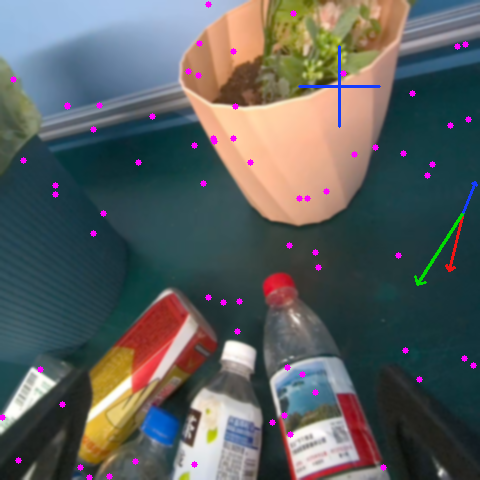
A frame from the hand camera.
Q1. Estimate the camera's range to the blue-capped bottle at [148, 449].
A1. Roughly 0.237 m

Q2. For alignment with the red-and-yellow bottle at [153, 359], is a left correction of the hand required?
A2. Yes

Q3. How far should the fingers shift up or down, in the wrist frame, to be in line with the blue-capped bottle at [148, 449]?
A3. 0.176 m down

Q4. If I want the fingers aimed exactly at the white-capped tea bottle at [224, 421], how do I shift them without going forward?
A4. 0.002 m right, 0.132 m down

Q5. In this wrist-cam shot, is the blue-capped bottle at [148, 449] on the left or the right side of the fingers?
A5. Left

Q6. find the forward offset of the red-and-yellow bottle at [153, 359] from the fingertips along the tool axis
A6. Roughly 0.114 m

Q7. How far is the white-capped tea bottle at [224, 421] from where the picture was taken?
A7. Roughly 0.212 m

